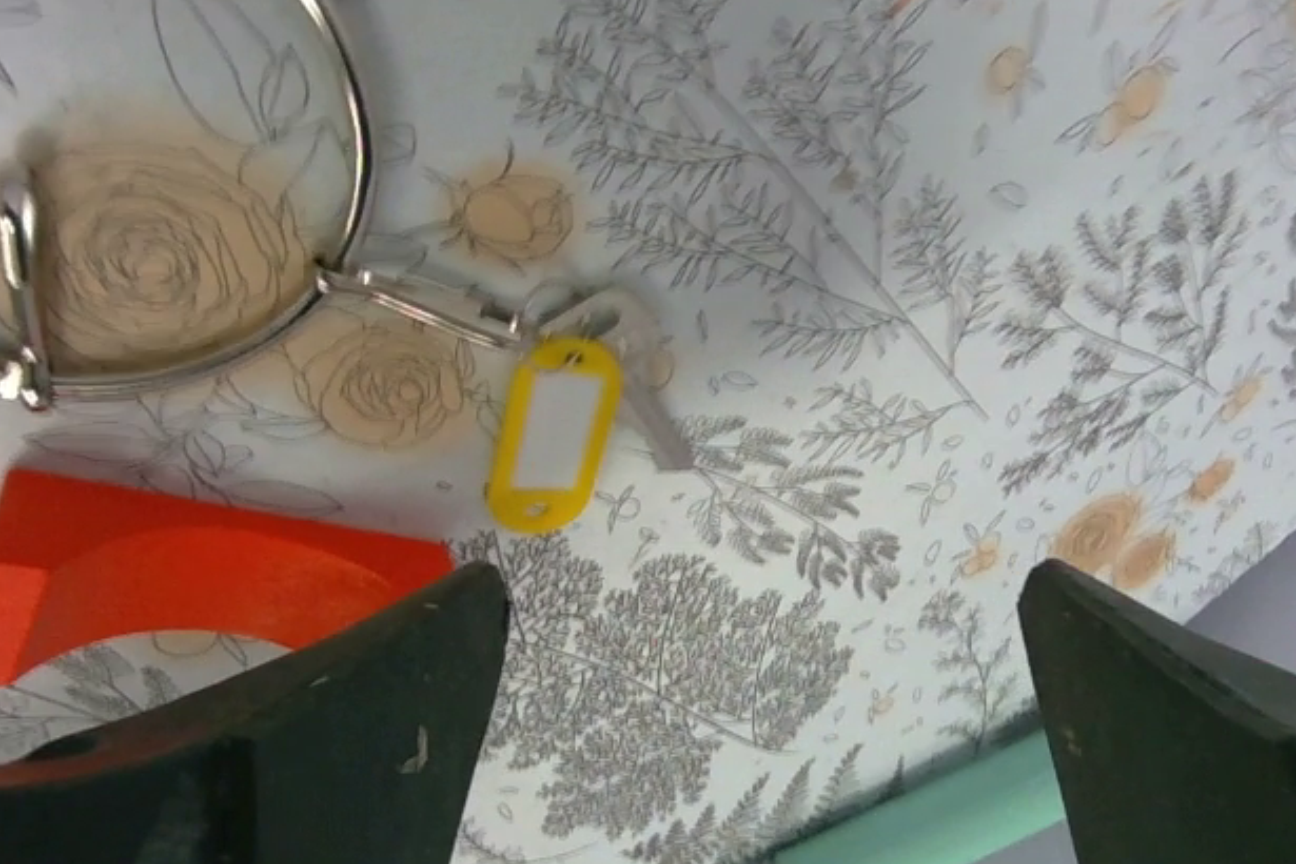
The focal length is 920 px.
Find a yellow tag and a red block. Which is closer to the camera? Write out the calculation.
Yellow tag: pixel (570, 374), depth ≈ 18.1 cm
Red block: pixel (116, 559), depth ≈ 14.9 cm
Compare the depths: 14.9 < 18.1
Closer to the camera: red block
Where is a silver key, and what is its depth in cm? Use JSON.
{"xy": [605, 317], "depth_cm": 18.1}
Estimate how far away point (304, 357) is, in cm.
15.9
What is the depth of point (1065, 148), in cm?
21.0
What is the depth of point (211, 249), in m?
0.14
